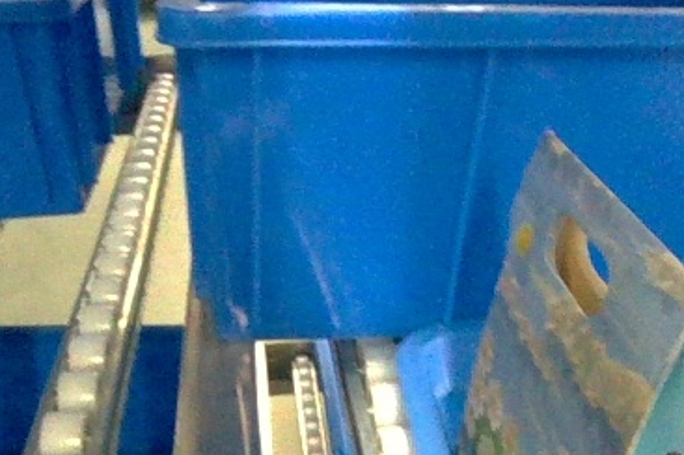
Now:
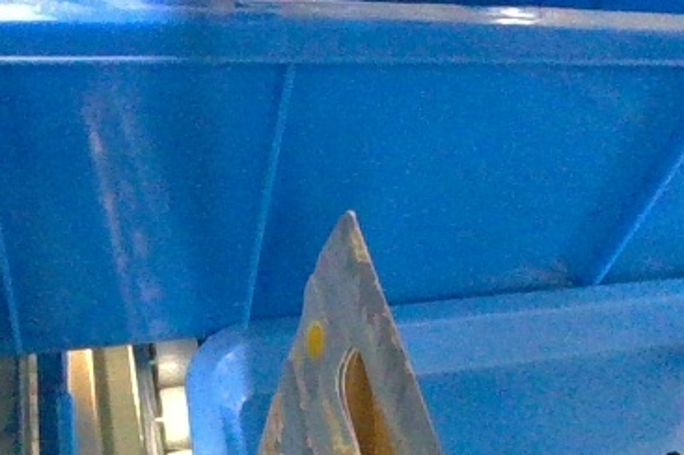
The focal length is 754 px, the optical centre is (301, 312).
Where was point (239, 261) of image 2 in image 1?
[445, 249]
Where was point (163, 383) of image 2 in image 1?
[371, 381]
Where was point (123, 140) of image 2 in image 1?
[359, 123]
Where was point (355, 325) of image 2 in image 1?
[560, 199]
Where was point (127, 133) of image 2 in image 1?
[363, 116]
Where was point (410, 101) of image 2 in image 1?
[592, 91]
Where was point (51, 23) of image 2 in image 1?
[317, 19]
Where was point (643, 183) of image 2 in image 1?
out of view
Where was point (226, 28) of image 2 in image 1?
[443, 23]
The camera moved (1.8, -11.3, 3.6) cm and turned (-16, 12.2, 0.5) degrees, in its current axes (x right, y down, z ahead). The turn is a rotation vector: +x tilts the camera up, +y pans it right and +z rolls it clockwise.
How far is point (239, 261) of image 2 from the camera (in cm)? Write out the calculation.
Match in image 1: (445, 249)
Lens distortion: small
With the camera's turn undone = (445, 249) rotated by (16, -12.2, -0.5) degrees = (284, 28)
Parallax in y = 28 - 261 = -233 px
Pixels from centre = 28 - 312 = -284 px
Depth = (focal length × move down - pixels from centre × move ahead) / parallax = (754 × (-11.3) - (-284) × 3.6) / (-233) = (-8520.2 - (-1022.4)) / (-233) = -7497.8 / (-233) = 32.2 cm
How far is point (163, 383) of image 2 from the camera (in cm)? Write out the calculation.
Match in image 1: (371, 381)
Lens distortion: small
With the camera's turn undone = (371, 381) rotated by (16, -12.2, -0.5) degrees = (208, 168)
Parallax in y = 168 - 383 = -215 px
Pixels from centre = 168 - 312 = -144 px
Depth = (focal length × move down - pixels from centre × move ahead) / parallax = (754 × (-11.3) - (-144) × 3.6) / (-215) = (-8520.2 - (-518.4)) / (-215) = -8001.8 / (-215) = 37.2 cm
